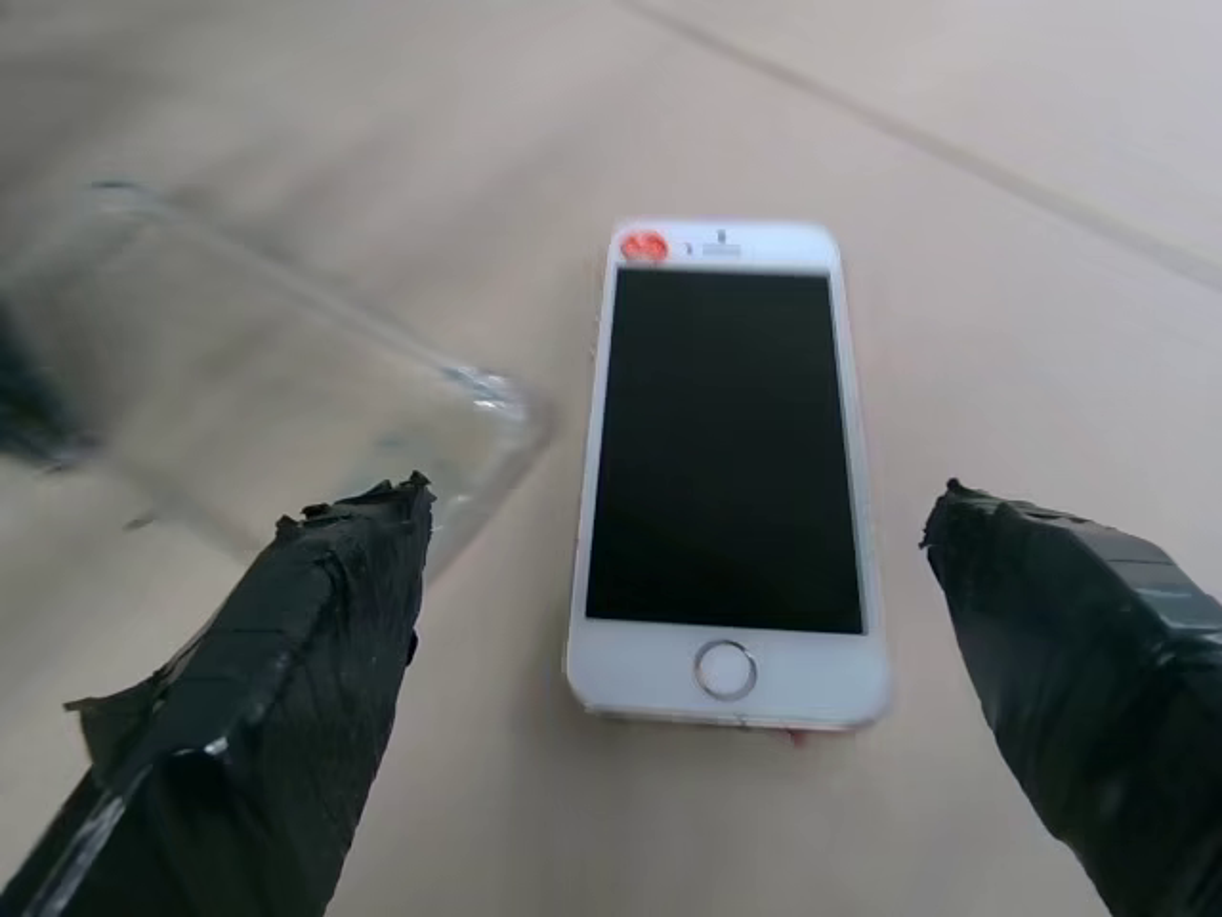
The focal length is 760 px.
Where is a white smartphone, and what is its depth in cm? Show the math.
Pixel: (724, 470)
Endpoints: (585, 462), (863, 482)
Size in pixels = sqrt((863 - 585)^2 + (482 - 462)^2) = 279 px
Real size ≈ 5.4 cm
Distance = focal length * real size / size in pixels = 760 * 5.4 / 279 = 14.7 cm
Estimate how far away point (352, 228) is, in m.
0.19
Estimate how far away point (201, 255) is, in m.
0.18
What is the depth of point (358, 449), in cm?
15.5
